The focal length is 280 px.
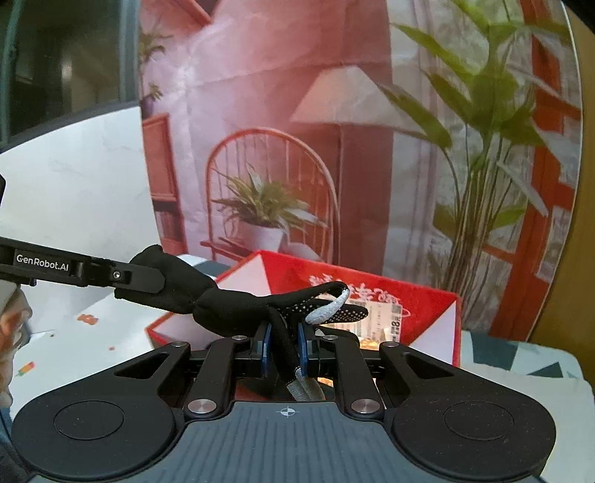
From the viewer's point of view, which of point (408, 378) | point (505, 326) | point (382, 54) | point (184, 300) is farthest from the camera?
point (505, 326)

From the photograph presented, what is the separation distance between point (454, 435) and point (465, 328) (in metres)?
0.607

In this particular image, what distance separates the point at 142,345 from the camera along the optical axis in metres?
0.421

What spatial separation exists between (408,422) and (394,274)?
1.899 ft

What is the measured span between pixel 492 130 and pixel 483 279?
0.951ft

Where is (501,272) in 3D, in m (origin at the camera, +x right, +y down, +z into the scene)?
(0.428, 0.026, 0.426)

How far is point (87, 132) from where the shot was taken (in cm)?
87.2

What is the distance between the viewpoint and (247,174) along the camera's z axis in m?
0.678

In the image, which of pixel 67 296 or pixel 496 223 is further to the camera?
pixel 67 296

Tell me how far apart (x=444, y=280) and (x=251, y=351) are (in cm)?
54.7

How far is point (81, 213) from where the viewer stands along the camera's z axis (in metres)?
0.983

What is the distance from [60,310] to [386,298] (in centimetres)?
147.4

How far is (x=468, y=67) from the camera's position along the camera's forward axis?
31.5 cm

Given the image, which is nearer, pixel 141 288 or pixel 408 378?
pixel 408 378

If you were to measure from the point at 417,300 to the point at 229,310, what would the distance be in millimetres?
272

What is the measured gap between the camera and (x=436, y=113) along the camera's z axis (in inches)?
15.48

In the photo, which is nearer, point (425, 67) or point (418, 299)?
point (418, 299)

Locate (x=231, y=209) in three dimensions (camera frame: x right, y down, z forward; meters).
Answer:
(-0.150, -0.142, 0.761)

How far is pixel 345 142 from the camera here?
514 millimetres

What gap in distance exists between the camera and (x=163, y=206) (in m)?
0.920

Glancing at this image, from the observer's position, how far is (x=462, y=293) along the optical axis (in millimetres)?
499

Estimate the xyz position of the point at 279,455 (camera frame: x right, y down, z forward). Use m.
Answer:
(-0.001, 0.036, 0.042)

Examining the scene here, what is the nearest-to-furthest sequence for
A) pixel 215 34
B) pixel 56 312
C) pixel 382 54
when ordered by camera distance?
pixel 382 54 → pixel 215 34 → pixel 56 312
